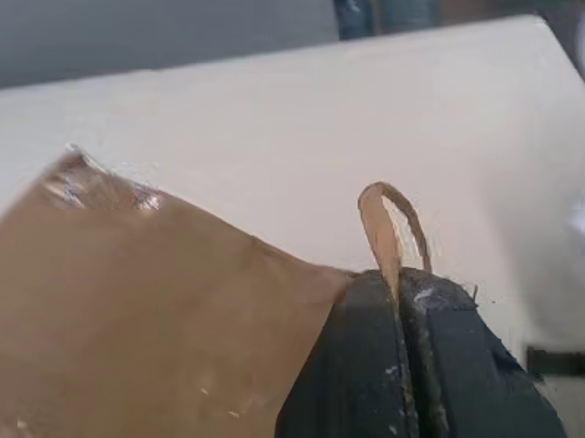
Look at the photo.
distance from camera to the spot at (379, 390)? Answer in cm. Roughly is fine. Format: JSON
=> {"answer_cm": 6}
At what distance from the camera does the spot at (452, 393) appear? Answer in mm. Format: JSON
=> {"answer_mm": 60}
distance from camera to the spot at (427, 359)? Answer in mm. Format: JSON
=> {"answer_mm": 65}
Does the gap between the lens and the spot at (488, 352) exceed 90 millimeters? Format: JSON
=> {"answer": false}
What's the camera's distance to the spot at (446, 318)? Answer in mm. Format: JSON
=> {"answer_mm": 71}
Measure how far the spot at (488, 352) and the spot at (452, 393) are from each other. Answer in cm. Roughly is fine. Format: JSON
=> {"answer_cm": 1}
